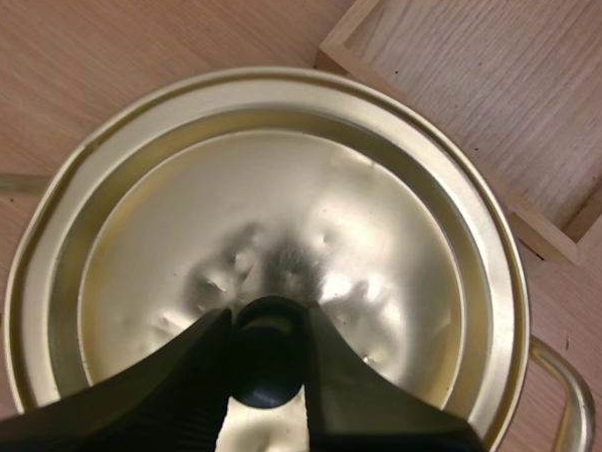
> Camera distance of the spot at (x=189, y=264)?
The camera is 5.4 in from the spot at (x=189, y=264).
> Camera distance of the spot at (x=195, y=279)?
The camera is 5.5 in from the spot at (x=195, y=279).
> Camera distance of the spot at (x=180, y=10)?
The camera is 7.6 in from the spot at (x=180, y=10).
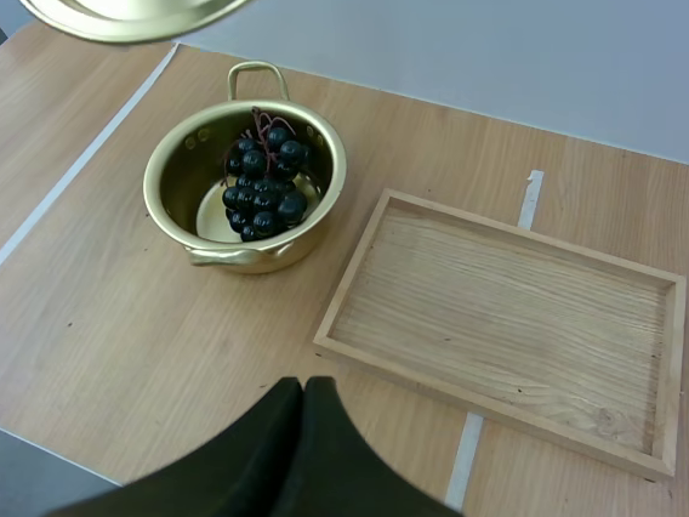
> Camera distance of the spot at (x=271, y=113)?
The camera is 16.9 in from the spot at (x=271, y=113).
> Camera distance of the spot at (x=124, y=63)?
The camera is 22.8 in from the spot at (x=124, y=63).
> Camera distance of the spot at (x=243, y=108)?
The camera is 16.8 in from the spot at (x=243, y=108).
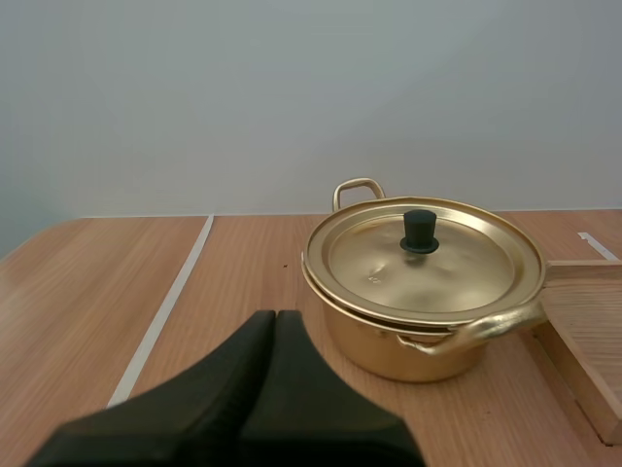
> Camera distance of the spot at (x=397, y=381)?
The camera is 10.6 in from the spot at (x=397, y=381).
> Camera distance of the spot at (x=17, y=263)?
The camera is 16.4 in from the spot at (x=17, y=263).
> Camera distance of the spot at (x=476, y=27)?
The camera is 15.2 in from the spot at (x=476, y=27).
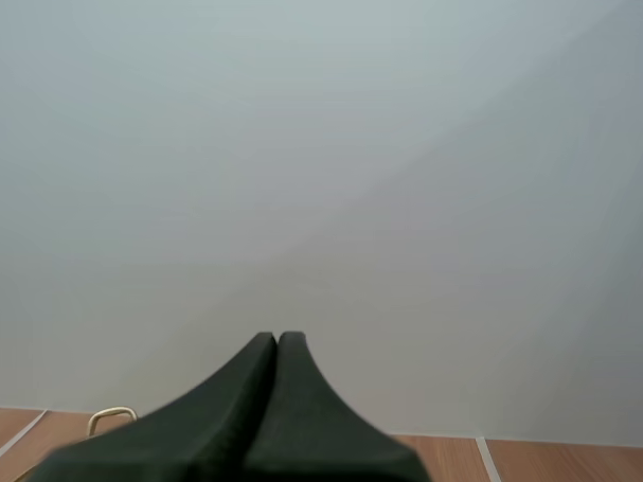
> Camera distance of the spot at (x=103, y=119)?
The camera is 19.9 in from the spot at (x=103, y=119).
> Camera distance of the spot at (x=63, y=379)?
The camera is 24.7 in from the spot at (x=63, y=379).
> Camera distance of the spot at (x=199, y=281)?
The camera is 21.8 in from the spot at (x=199, y=281).
